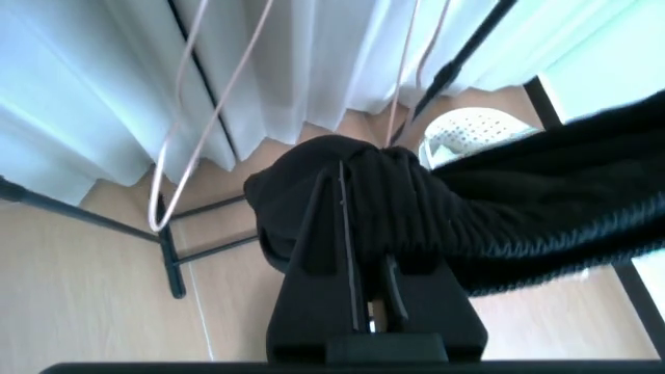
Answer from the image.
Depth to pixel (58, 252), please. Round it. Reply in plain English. Looks like 1.2 metres.
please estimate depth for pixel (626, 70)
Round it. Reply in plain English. Looks like 1.2 metres.
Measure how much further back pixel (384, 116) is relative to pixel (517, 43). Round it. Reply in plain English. Close to 0.3 metres.
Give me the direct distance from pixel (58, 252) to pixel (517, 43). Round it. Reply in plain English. That's roughly 1.8 metres.
